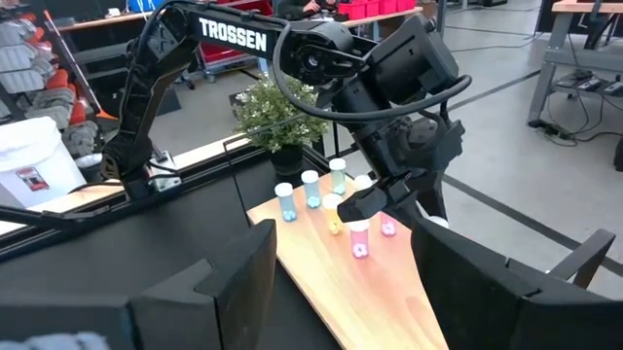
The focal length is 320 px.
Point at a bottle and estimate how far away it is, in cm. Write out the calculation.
Pixel: (284, 190)
Edge pixels: (282, 182), (289, 221)
Span in the image = √((289 − 282)² + (221 − 182)²) = 40 px
True span ≈ 6.5 cm
Distance = focal length × true span / span in the image = 320 × 6.5 / 40 = 52.0 cm
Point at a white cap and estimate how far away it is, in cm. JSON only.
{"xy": [310, 175], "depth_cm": 50.3}
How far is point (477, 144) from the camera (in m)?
2.249
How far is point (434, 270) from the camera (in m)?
0.088
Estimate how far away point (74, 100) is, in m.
2.615
